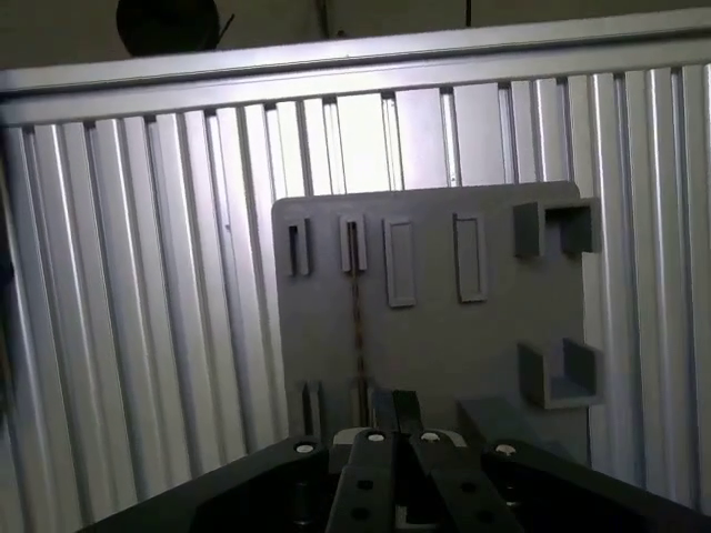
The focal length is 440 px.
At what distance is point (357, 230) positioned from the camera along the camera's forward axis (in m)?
0.27

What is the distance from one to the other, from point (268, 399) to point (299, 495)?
8.30 inches

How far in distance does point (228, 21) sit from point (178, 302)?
3.399ft

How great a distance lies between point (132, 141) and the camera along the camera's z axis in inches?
11.32

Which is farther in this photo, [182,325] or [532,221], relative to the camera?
[182,325]

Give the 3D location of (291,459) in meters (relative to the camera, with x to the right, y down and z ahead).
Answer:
(-0.015, 0.043, 0.099)

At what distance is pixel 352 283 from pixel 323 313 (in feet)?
0.09

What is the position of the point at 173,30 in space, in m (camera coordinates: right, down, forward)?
(-0.447, -0.590, 1.065)

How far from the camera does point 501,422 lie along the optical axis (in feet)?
0.85

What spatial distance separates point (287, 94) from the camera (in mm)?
287

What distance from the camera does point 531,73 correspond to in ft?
0.96

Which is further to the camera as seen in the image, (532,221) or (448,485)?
(532,221)

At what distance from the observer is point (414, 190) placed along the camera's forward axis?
11.31 inches

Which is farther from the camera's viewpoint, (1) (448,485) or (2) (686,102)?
(2) (686,102)

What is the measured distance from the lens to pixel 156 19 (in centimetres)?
106.1

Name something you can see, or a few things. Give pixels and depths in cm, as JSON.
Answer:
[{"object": "grey holder tray", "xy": [443, 333], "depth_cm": 29.5}]

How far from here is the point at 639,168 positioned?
29.9 centimetres

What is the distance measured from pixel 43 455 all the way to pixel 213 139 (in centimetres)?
24.8
